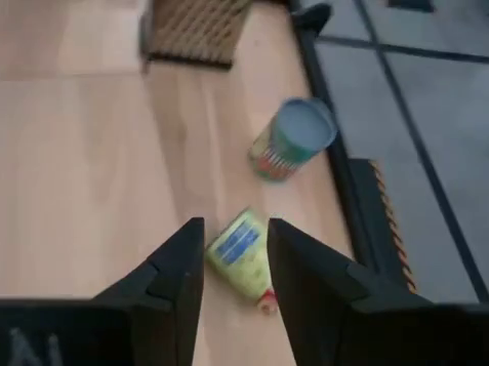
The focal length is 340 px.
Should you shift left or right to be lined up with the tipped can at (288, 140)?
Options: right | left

right

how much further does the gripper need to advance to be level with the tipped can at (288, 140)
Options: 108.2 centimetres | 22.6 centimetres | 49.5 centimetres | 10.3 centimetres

22.6 centimetres

